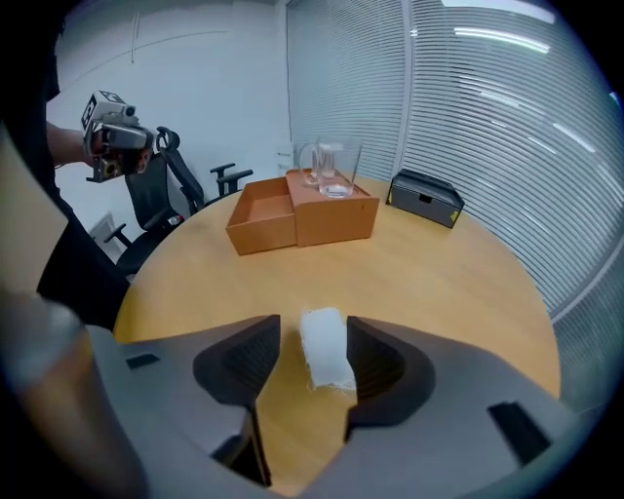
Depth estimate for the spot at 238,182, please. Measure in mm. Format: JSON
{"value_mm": 1432}
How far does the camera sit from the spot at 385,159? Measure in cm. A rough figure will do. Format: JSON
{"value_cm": 69}
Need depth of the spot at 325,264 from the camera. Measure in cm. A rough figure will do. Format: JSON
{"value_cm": 23}
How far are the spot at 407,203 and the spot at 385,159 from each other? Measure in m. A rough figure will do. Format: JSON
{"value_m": 0.50}
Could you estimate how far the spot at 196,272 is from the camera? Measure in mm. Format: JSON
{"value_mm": 207}
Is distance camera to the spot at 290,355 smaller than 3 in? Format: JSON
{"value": false}
